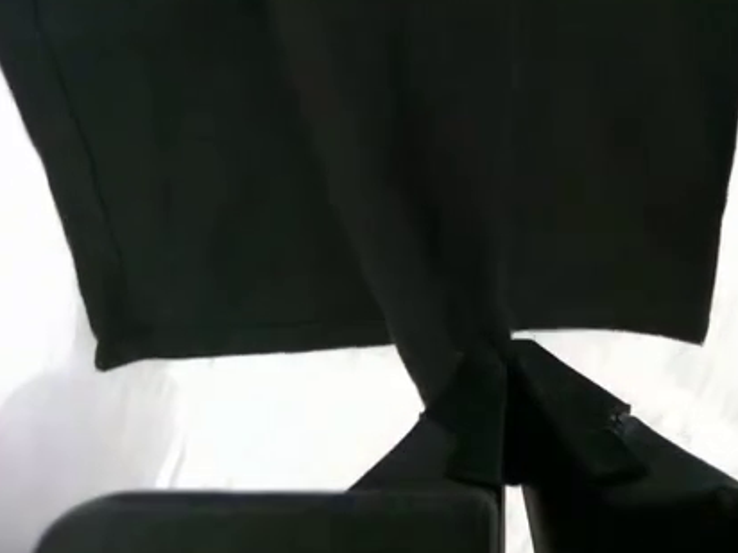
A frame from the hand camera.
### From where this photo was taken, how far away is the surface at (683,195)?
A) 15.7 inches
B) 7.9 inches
B)

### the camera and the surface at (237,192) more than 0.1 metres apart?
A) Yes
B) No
A)

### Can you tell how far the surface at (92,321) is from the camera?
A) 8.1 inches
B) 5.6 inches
A)

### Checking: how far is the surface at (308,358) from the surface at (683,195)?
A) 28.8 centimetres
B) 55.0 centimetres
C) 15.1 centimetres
C)

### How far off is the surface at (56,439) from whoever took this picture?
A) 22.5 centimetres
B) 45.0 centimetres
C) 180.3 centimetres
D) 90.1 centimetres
A)

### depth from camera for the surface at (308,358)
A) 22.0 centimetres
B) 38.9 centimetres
A)

